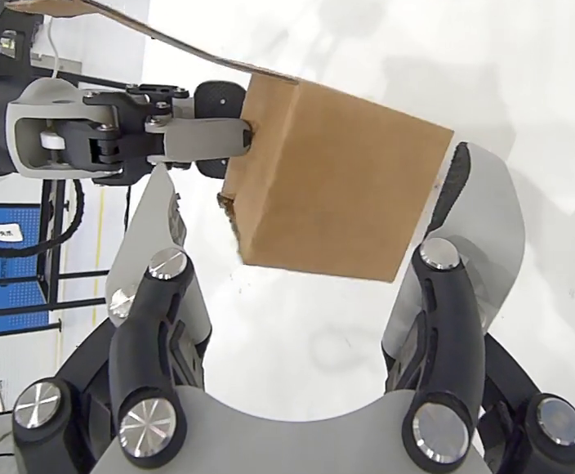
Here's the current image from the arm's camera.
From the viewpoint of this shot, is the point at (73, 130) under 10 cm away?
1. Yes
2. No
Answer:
2
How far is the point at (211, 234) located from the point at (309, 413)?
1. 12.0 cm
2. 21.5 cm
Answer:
2
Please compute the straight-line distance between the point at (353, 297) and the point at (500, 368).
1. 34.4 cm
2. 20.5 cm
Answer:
2
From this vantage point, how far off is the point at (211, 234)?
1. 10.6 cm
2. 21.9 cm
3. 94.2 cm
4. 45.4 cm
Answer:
4
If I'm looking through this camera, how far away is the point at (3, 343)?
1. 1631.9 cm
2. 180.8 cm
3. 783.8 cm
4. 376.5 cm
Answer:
4
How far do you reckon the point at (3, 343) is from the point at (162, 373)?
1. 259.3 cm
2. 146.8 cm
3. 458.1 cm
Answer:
3
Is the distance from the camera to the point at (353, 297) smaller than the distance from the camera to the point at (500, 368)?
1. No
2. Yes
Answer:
1
